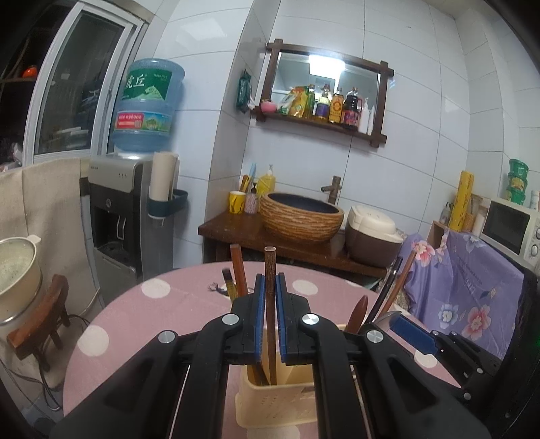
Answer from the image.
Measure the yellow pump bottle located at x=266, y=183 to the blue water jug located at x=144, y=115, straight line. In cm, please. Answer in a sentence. That's roughly 72.1 cm.
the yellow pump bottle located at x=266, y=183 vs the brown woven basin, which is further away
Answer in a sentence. The more distant is the yellow pump bottle.
